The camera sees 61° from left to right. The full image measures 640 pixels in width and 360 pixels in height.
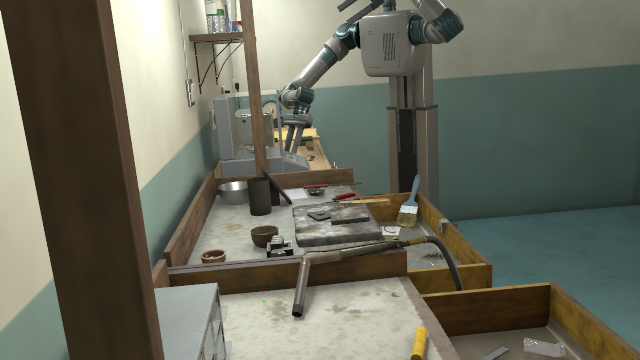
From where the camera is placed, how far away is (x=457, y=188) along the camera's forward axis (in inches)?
149.39

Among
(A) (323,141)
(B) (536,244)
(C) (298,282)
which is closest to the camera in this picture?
(C) (298,282)

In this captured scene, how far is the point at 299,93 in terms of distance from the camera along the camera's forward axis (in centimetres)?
234.4

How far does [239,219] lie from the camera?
1.611 meters

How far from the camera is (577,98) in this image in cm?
370.9

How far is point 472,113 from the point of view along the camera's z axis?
12.070ft

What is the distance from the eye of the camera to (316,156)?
2361mm

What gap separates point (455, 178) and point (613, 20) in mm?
1461

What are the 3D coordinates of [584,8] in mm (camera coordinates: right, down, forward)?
(1737, -1126, 3572)

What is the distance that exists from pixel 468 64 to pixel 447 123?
40.9 centimetres

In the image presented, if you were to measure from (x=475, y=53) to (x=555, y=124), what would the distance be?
2.501ft

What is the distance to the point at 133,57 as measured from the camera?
3.727ft

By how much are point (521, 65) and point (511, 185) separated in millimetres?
825

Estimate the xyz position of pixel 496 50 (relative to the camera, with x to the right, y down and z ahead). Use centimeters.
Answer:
(116.6, -85.5, 359.3)

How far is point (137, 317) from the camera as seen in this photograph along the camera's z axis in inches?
10.16

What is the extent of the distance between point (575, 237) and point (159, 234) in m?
2.926

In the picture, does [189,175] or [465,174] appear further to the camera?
[465,174]

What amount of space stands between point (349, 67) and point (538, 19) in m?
1.281

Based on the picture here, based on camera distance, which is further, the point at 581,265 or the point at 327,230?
the point at 581,265

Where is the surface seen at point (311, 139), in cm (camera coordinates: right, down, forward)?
(-4.1, -19.6, 263.0)

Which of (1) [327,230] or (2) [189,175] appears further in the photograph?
(2) [189,175]

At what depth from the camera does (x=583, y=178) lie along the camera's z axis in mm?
3847

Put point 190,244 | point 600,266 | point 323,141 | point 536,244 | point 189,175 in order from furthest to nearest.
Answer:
1. point 323,141
2. point 536,244
3. point 600,266
4. point 189,175
5. point 190,244
